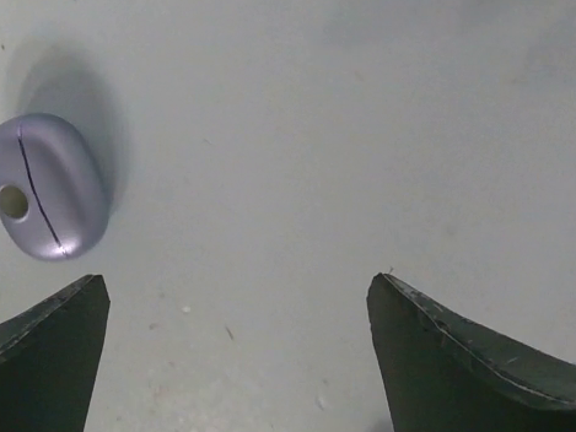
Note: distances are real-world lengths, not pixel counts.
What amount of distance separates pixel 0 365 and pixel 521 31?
0.626 ft

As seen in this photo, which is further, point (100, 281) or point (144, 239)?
point (144, 239)

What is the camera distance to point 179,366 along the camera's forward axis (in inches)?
9.97

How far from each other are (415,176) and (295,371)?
105 mm

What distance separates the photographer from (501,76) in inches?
7.77

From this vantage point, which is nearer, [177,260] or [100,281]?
[100,281]

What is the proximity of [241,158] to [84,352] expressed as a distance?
0.12 metres

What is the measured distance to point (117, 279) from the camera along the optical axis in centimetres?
24.2

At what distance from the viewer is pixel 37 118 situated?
0.20m

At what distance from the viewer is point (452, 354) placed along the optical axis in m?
0.10

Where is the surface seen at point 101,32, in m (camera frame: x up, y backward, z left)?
(0.074, -0.209, 0.076)

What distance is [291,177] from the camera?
218 mm

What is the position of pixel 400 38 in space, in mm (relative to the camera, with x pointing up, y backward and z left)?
(64, -197, -41)

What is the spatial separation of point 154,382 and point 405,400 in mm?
171

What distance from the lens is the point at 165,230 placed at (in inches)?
9.11

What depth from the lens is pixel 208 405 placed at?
258 millimetres

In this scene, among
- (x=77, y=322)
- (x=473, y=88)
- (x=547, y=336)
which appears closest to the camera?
(x=77, y=322)

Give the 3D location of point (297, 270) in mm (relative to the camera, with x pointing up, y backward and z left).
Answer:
(-24, -230, -4)

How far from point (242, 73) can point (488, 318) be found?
5.59 inches

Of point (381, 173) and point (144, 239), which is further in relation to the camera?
point (144, 239)

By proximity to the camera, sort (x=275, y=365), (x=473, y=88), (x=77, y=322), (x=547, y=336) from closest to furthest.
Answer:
(x=77, y=322) < (x=473, y=88) < (x=547, y=336) < (x=275, y=365)

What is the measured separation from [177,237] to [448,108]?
12.3 cm

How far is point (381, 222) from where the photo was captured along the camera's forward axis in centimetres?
21.9
